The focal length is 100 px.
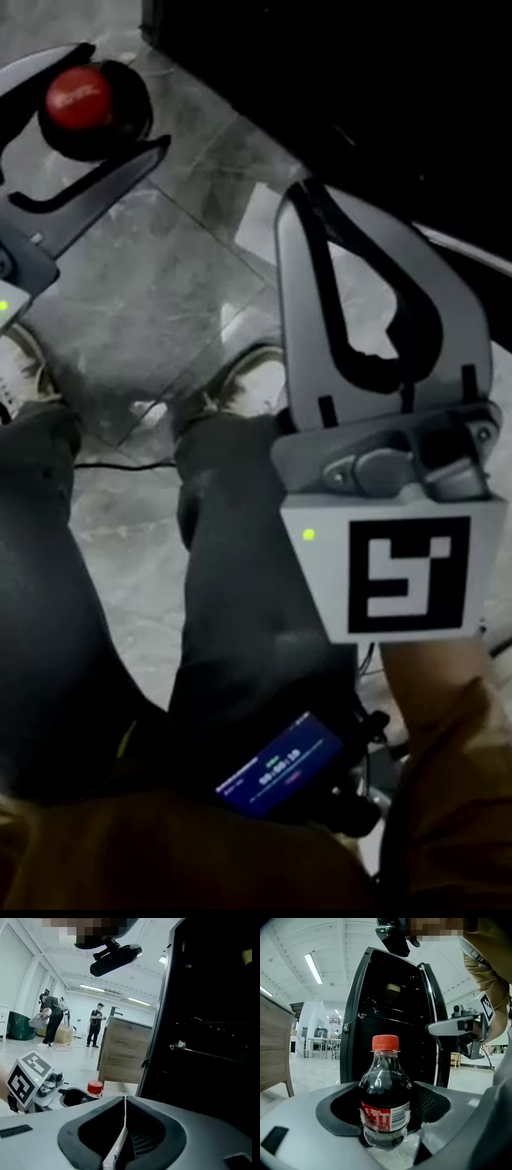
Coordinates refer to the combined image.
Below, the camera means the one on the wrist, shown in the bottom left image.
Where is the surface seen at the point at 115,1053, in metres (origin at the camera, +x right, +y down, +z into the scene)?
(-0.080, 0.074, 0.791)

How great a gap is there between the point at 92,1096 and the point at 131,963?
351.3 centimetres

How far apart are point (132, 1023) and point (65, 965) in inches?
164.87

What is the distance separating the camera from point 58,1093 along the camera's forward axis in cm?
18.8

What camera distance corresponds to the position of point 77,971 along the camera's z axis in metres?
3.382

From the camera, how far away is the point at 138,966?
2704mm

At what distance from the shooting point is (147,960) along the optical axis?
2380mm

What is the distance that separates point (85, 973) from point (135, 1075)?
438.3cm

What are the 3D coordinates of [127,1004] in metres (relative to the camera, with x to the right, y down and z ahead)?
(0.054, -1.700, 4.317)

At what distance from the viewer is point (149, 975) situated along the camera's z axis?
2.828 meters

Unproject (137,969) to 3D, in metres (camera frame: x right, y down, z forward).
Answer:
(0.342, -2.235, 2.744)

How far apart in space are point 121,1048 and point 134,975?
11.220ft

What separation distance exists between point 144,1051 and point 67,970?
4.617m

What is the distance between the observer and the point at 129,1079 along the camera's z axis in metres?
0.816

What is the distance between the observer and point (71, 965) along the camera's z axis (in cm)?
301.1

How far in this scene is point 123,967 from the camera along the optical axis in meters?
2.698

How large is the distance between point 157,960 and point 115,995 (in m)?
2.361

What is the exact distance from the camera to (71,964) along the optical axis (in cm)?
295.5
